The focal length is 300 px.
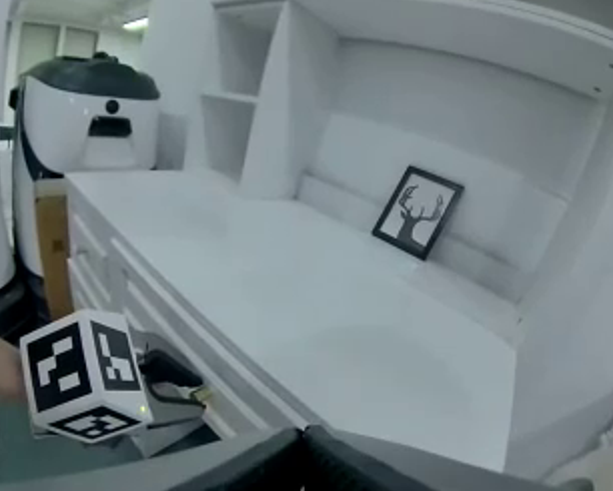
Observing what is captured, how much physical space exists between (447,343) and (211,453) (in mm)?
432

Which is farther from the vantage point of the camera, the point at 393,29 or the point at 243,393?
the point at 393,29

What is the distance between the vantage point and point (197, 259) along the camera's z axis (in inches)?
17.82

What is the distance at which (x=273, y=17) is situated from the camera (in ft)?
2.463

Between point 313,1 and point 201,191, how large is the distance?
21.51 inches

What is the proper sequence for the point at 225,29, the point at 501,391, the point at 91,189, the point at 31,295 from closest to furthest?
the point at 501,391 < the point at 91,189 < the point at 225,29 < the point at 31,295

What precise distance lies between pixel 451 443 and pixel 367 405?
9.7 cm

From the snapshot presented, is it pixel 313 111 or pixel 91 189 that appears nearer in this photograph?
pixel 91 189

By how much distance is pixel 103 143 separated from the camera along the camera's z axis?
104.0 cm

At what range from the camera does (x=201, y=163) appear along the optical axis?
3.207 feet

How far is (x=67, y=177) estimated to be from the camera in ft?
2.192

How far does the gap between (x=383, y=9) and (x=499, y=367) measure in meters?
0.724

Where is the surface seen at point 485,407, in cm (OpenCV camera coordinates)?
(22.3, 19.6, 31.0)

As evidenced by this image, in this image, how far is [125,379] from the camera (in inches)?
7.54

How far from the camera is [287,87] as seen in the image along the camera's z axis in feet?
2.491

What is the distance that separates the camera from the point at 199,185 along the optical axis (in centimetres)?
83.5

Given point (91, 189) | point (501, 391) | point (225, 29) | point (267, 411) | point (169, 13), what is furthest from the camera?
point (169, 13)

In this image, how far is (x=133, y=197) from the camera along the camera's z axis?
2.049ft

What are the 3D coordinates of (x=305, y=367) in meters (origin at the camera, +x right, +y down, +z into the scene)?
(-0.001, 0.131, 0.307)

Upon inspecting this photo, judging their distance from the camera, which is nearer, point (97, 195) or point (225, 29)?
point (97, 195)

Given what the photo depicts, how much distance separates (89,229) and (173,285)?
38.8 centimetres

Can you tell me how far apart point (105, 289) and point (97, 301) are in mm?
104

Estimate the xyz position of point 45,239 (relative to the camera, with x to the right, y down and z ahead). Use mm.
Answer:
(-830, -38, 791)
